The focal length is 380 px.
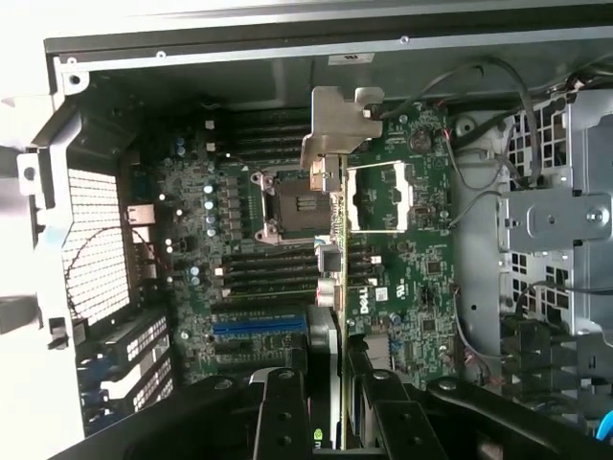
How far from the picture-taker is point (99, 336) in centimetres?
27.4

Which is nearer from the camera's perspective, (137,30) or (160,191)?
(137,30)

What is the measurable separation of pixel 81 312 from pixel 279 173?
0.201 m

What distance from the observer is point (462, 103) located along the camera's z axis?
1.240 ft

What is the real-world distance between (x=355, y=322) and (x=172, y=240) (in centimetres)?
19.6

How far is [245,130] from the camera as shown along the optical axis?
36.0cm

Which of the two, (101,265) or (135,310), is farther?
(135,310)

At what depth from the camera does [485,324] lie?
395mm

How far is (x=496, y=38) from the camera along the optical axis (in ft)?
0.707

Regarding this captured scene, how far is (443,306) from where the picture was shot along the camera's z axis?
0.379 meters

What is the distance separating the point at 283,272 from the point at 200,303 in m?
0.088

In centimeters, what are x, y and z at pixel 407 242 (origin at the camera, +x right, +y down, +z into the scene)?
(10.1, 0.8, 37.3)

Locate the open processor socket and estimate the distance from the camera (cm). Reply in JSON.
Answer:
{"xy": [292, 206], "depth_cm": 36.5}

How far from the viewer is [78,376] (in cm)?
22.4

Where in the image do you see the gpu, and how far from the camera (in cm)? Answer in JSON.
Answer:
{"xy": [337, 134], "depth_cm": 13.0}

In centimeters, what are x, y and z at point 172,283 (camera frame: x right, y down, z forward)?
(-13.0, 4.8, 37.0)

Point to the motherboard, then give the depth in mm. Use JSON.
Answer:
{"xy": [238, 219], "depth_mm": 363}

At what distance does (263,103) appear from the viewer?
1.147ft

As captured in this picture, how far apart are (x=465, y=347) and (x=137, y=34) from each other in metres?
0.382

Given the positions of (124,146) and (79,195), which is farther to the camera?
(124,146)
